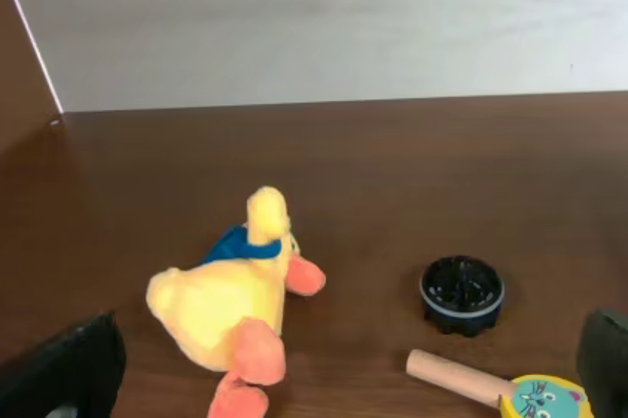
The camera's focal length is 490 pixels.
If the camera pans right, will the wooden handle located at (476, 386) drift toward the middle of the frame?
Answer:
Yes
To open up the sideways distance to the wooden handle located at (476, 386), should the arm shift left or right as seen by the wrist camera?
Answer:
Left
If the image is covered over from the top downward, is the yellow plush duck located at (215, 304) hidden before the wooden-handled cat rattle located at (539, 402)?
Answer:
Yes
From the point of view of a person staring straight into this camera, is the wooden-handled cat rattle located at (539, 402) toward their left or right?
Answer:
Left
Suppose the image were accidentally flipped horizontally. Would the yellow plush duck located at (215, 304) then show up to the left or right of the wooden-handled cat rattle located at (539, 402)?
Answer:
Right
